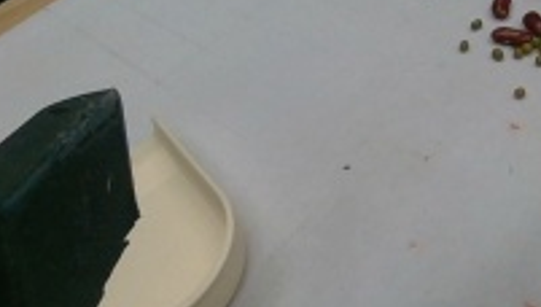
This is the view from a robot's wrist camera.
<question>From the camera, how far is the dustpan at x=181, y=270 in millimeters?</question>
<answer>211</answer>
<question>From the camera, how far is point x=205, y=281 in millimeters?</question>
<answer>182</answer>
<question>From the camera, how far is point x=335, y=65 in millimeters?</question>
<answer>265</answer>
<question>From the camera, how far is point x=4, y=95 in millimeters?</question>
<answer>340</answer>
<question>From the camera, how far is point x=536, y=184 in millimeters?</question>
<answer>188</answer>
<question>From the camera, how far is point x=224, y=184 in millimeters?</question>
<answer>237</answer>
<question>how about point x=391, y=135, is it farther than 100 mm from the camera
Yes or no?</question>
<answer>Yes</answer>
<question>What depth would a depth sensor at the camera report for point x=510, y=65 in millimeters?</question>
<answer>229</answer>
